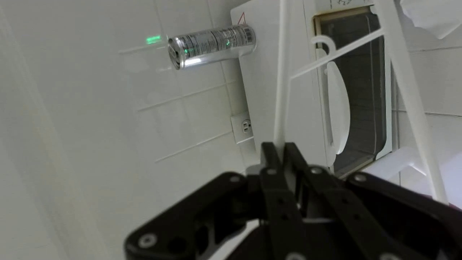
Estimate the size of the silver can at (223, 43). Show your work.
Physical span ≈ 16.1 cm
Endpoints: (169, 54), (255, 37)
Apparent span = √((255 − 169)² + (54 − 37)²) = 88 px
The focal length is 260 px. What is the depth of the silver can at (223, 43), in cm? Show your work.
Depth = focal length × physical span / apparent span = 260 × 16.1 / 88 = 47.6 cm
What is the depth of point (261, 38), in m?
0.493
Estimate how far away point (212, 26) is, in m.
0.578
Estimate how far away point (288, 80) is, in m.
0.150
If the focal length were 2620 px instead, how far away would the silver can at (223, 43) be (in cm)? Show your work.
Depth = focal length × physical span / apparent span = 2620 × 16.1 / 88 = 479.3 cm
